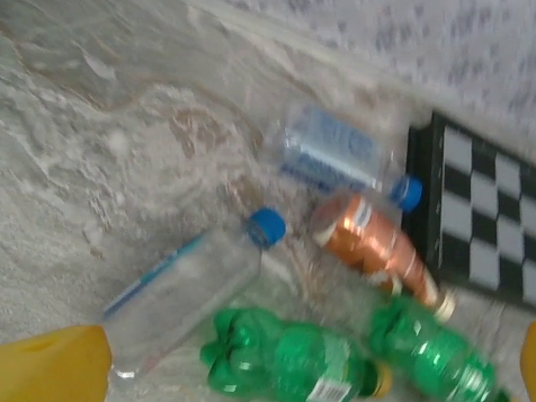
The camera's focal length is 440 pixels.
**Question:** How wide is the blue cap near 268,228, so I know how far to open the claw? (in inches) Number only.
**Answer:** 1.1

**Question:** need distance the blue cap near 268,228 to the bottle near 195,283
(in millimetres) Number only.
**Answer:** 71

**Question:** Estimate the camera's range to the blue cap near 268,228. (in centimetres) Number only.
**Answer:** 34.9

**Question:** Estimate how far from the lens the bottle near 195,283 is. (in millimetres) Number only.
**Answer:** 310

